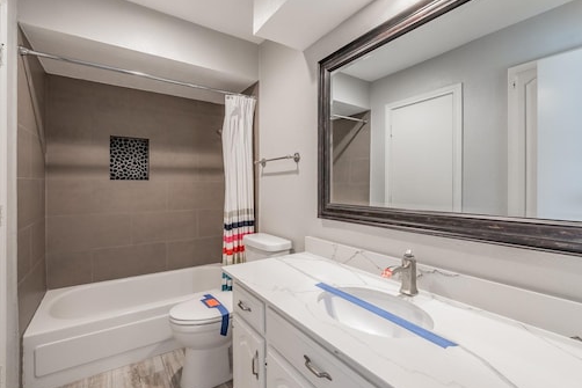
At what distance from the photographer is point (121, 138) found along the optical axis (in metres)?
2.44

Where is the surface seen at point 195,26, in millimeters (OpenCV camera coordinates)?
(-716, -1255, 1998)

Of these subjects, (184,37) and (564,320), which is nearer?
(564,320)

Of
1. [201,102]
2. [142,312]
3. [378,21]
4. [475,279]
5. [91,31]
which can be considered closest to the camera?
[475,279]

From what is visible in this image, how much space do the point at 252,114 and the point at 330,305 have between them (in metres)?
1.68

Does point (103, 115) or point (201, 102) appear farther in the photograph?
point (201, 102)

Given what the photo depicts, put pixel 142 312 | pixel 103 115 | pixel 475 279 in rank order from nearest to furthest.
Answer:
pixel 475 279 < pixel 142 312 < pixel 103 115

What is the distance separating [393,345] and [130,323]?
6.11 ft

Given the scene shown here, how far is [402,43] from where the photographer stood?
1.21m

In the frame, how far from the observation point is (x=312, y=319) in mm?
894

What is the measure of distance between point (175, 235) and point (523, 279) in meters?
2.64

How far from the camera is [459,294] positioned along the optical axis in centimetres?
102

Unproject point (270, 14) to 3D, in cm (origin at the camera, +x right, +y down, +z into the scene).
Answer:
(-11, -94, 140)

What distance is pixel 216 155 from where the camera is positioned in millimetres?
2938

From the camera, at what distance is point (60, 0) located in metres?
1.56

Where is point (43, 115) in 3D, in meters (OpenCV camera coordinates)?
(-1.90, -0.61, 2.05)

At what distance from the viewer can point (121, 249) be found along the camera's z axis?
2473 mm

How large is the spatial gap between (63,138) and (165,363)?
1.93 meters

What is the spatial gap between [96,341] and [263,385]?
1.34 metres

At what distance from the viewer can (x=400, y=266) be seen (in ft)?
3.66

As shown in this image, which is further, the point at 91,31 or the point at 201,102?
the point at 201,102

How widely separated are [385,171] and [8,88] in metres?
1.91

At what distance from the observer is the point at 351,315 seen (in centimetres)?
114
